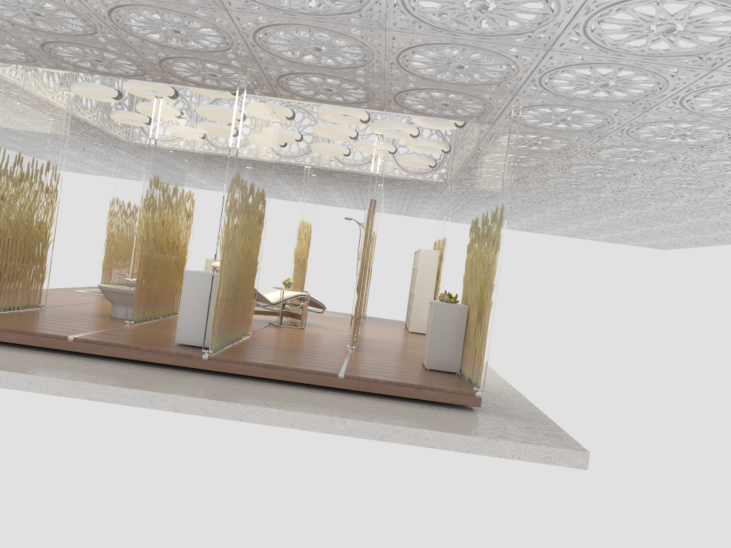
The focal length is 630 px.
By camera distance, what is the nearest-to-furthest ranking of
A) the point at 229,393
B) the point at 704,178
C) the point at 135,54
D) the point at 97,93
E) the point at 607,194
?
the point at 229,393, the point at 135,54, the point at 704,178, the point at 97,93, the point at 607,194

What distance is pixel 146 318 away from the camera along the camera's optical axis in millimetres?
7533

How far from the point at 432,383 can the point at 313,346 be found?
197cm

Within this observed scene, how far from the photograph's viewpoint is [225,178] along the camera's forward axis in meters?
5.79

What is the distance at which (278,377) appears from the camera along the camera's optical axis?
570cm

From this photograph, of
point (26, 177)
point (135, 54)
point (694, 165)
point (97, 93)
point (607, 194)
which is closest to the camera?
point (135, 54)

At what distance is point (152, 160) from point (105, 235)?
5.38 meters

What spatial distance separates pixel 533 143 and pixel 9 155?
590 cm

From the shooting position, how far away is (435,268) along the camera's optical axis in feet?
35.9

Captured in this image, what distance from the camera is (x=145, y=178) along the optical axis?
23.4 feet

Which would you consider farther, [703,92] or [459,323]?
[459,323]

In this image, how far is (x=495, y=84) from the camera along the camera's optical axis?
576 centimetres

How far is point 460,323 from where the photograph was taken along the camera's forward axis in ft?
21.9

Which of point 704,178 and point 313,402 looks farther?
point 704,178

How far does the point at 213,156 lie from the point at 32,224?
5.67m

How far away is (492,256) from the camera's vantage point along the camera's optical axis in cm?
570

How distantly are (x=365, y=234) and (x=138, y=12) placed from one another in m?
3.72

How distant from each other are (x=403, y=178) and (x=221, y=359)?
23.4 ft

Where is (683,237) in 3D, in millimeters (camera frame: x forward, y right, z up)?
(15478, 7776, 881)

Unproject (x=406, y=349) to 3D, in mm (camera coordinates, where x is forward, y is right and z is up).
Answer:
(8392, 544, -998)

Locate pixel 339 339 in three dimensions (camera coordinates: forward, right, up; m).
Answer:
(8.51, -0.35, -0.88)

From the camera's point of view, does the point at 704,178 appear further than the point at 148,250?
Yes

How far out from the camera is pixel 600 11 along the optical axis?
4.04m
